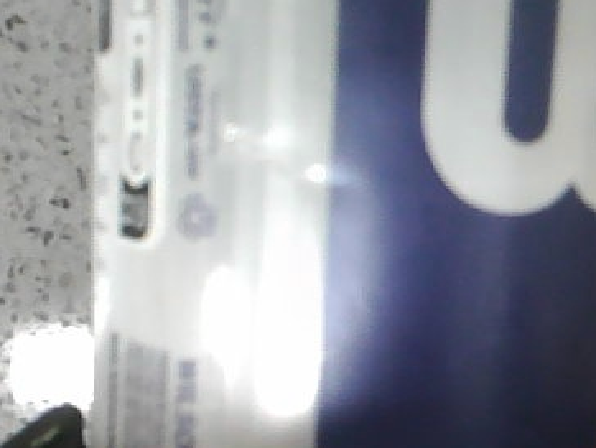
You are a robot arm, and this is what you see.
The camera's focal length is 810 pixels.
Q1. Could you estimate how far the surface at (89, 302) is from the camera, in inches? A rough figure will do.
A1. about 6in

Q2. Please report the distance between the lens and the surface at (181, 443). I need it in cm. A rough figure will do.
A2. about 9cm

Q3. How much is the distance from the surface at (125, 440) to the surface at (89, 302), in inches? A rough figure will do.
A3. about 3in

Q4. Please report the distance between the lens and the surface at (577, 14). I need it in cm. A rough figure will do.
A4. about 8cm

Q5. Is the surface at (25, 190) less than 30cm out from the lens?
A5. yes

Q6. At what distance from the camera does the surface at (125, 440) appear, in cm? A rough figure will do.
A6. about 9cm

